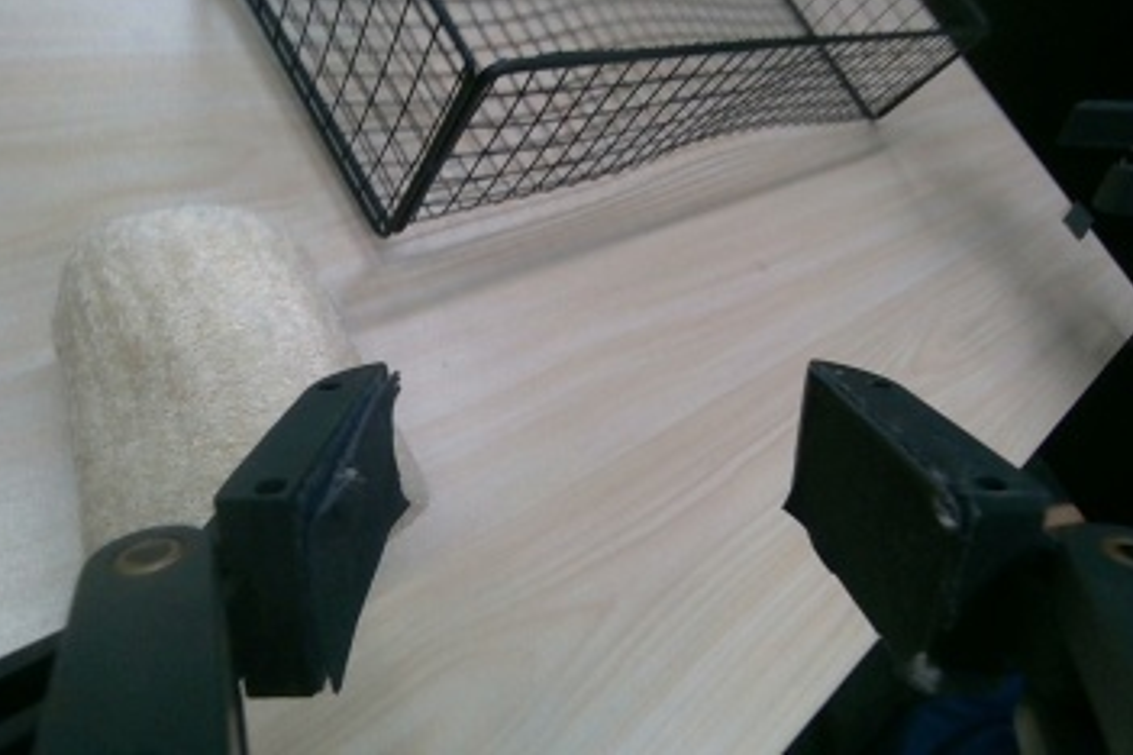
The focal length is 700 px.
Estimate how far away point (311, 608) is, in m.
0.070
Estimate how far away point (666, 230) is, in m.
0.306
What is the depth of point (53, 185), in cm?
19.1
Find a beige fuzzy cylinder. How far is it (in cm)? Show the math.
Position in the image: (198, 333)
Opposite edges: (68, 389), (349, 348)
Span in pixels = sqrt((349 - 68)^2 + (389 - 348)^2) = 284 px
Physical span: about 5.4 cm
Depth = focal length * physical span / span in pixels = 700 * 5.4 / 284 = 13.3 cm
